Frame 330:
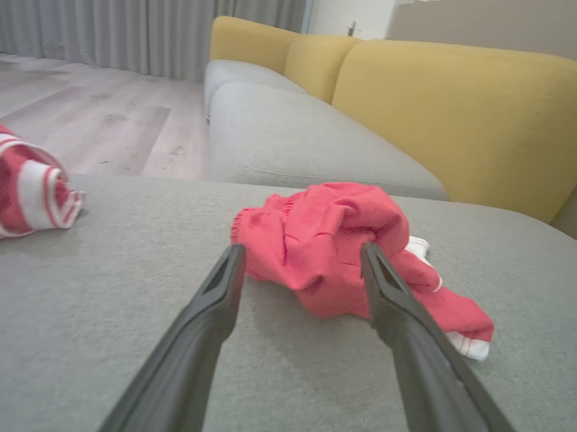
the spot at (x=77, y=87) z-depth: 2175 mm
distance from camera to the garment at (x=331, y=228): 164 mm
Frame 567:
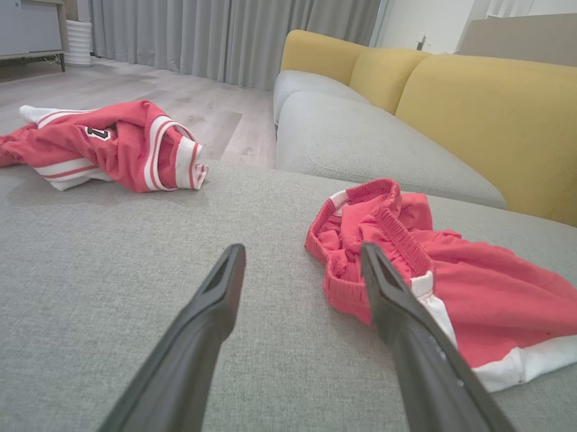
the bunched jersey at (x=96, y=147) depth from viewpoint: 284 mm
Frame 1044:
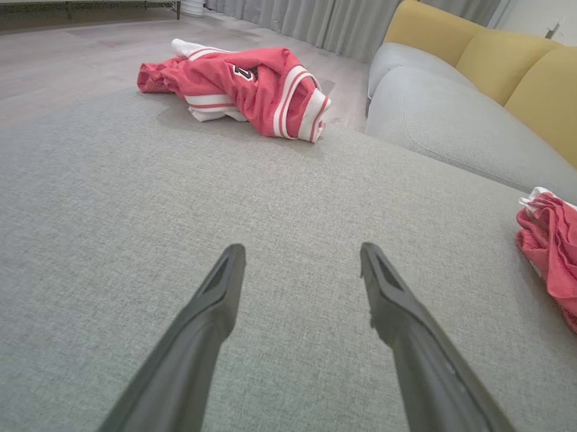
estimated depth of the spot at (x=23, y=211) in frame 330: 218 mm
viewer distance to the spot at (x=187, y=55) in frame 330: 3229 mm
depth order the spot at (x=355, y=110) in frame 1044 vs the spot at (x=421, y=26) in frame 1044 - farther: The spot at (x=421, y=26) in frame 1044
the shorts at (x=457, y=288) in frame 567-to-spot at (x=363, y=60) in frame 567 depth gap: 2145 mm
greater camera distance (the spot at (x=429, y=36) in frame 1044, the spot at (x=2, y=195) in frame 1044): The spot at (x=429, y=36) in frame 1044
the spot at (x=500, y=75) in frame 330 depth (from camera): 672 mm
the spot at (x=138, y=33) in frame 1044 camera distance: 1965 mm
